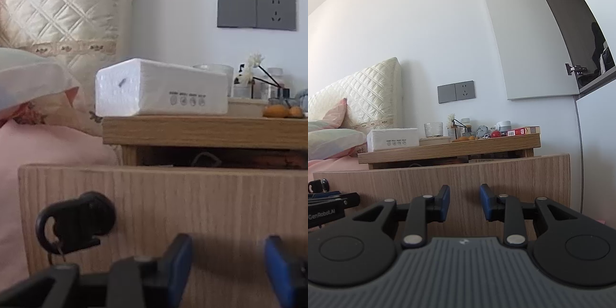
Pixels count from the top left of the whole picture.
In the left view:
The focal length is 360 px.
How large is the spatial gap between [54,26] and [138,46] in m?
0.200

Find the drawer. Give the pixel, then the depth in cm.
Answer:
[303,220], 14.7 cm

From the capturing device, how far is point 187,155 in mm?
350

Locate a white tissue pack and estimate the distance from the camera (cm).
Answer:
(161,90), 36.0 cm

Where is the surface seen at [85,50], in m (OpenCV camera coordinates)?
(-0.134, -0.191, 0.638)

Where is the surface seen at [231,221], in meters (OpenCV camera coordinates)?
(0.034, 0.030, 0.155)

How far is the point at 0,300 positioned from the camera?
7.9cm

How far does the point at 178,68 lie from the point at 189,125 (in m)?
0.102

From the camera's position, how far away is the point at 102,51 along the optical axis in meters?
0.645

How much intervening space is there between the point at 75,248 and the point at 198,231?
0.056 meters

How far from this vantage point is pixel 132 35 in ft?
2.487

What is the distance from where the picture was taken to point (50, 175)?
0.175 metres

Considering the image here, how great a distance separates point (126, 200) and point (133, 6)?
685mm

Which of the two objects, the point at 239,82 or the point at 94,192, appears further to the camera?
the point at 239,82

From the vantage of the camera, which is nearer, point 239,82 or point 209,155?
point 209,155

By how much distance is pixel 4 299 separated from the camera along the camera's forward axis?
81mm

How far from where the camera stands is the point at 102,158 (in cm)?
53.0

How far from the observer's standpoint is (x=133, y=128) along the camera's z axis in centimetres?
30.8

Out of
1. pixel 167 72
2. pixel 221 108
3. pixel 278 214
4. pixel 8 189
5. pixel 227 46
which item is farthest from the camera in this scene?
pixel 227 46
